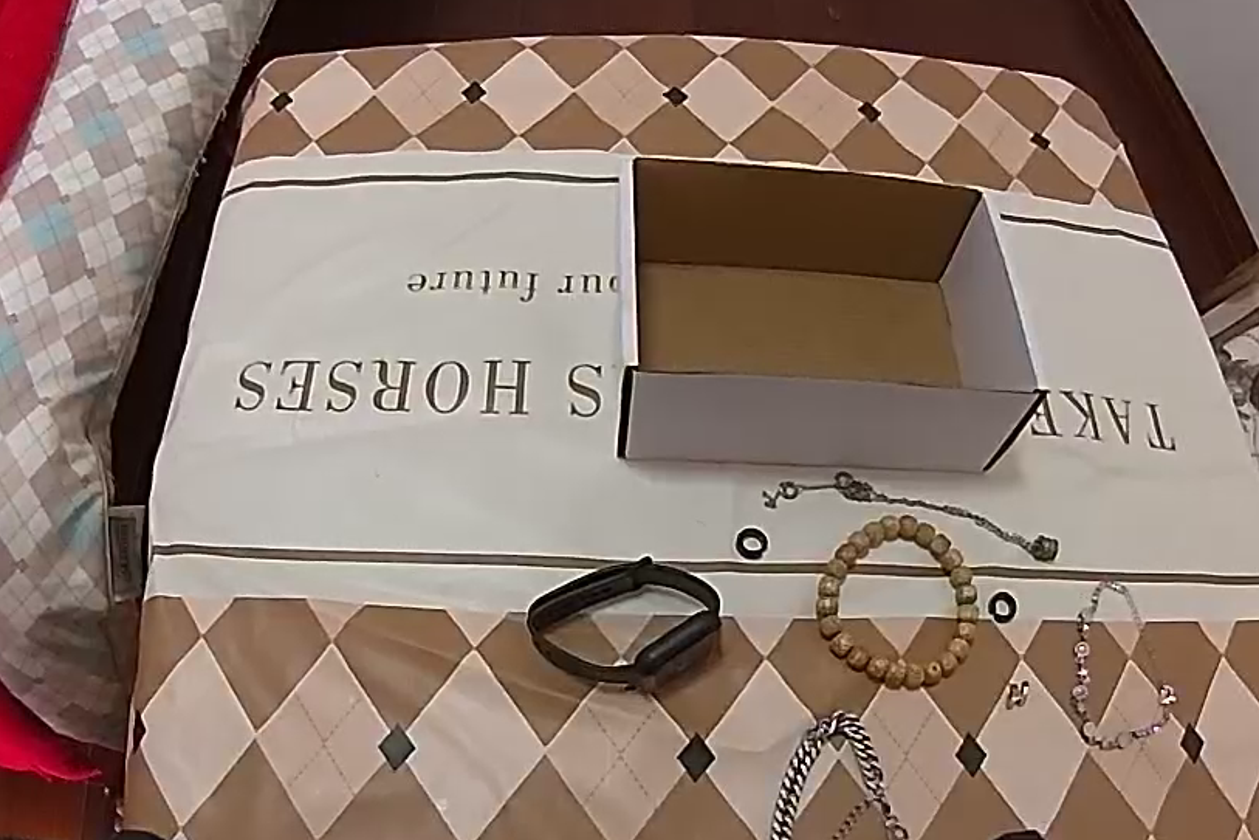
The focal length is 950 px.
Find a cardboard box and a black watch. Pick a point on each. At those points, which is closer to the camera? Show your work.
Cardboard box: pixel (795, 315), depth ≈ 45.6 cm
Black watch: pixel (683, 643), depth ≈ 37.7 cm
Compare the depths: 37.7 < 45.6
Closer: black watch
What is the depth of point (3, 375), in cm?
42.8
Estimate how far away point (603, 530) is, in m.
0.411
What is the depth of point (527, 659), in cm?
38.8
